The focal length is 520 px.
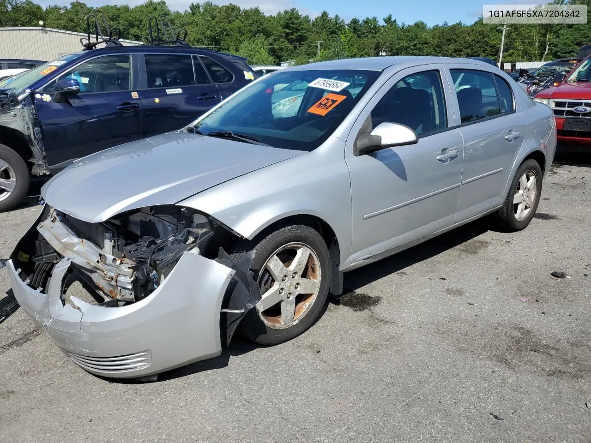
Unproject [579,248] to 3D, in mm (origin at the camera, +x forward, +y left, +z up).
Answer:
(4863, -2647, -252)

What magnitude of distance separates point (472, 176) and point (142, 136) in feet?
14.0

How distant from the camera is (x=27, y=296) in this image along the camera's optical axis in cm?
289

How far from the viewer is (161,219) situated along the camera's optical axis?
2.83 meters

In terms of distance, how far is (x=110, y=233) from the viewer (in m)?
2.82

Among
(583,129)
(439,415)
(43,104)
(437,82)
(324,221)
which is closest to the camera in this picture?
(439,415)

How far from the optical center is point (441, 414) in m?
2.55

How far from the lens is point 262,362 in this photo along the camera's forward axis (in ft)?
9.84

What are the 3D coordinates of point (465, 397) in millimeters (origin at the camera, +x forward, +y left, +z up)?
(2689, -875, -906)

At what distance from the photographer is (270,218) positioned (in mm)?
2854

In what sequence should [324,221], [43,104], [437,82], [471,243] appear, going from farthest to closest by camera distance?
[43,104] → [471,243] → [437,82] → [324,221]

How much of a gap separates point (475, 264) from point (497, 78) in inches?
67.8

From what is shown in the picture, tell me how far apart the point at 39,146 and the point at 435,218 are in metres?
4.58

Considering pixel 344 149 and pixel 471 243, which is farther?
pixel 471 243

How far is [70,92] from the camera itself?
6.03 meters

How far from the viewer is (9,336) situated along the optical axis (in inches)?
130

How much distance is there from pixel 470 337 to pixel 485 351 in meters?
0.17

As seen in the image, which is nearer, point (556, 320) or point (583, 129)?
point (556, 320)

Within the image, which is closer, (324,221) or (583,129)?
(324,221)

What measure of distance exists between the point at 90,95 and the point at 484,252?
15.9 feet

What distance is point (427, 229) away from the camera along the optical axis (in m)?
3.97

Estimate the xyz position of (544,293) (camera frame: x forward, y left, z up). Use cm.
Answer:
(392, -187, -54)

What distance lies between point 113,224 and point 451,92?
8.94 ft
